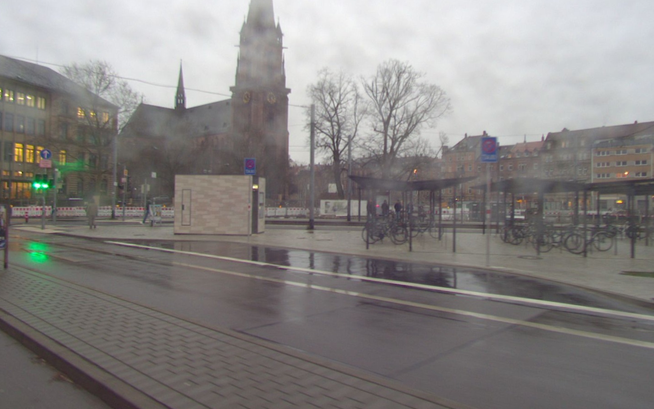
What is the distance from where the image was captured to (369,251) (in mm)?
15604

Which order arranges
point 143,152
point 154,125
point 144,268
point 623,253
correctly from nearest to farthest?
point 144,268 → point 623,253 → point 143,152 → point 154,125

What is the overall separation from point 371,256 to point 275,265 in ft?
9.89

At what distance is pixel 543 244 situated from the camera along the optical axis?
1604 centimetres

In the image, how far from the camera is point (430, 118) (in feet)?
195

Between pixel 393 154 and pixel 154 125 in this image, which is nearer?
pixel 393 154

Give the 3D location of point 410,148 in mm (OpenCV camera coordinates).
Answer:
(10976, -7214, 59686)

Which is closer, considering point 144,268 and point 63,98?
point 144,268

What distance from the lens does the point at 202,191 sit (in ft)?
71.4

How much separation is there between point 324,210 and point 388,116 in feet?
71.4

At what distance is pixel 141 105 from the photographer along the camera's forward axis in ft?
217

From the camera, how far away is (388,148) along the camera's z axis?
227 feet

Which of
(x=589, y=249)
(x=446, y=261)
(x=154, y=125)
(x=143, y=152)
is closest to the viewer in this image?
(x=446, y=261)

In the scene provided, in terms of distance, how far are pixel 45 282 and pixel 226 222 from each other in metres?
13.8

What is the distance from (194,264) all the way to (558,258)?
15.4m

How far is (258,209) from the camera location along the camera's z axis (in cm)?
2290

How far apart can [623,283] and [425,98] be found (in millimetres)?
55512

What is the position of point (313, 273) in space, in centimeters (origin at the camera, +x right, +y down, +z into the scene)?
(-75, 378, 2614)

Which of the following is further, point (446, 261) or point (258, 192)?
point (258, 192)

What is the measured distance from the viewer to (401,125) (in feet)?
204

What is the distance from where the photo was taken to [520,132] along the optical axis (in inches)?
434

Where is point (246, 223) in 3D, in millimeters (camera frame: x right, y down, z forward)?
(-3740, 849, 21472)

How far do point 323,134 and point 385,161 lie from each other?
30.6 ft
